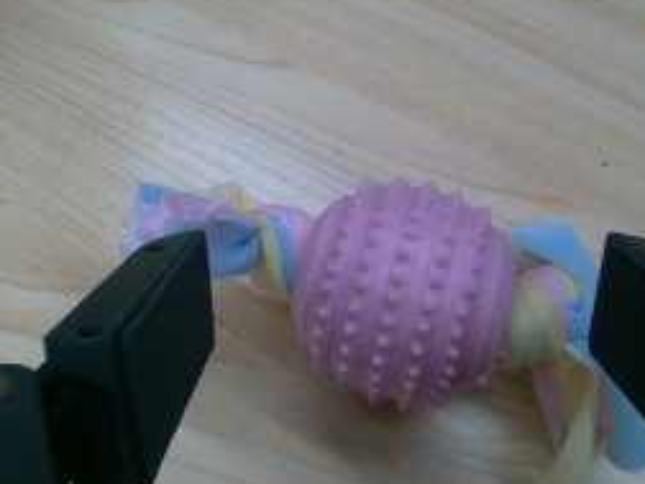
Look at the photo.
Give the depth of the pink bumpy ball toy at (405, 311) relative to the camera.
11.4 centimeters
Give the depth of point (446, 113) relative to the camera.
20.1 centimeters
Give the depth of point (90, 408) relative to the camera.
6.5 centimeters
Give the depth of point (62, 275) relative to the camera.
17.3 centimeters
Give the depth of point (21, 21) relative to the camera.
21.4 centimeters
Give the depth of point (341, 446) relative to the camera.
15.4 centimeters
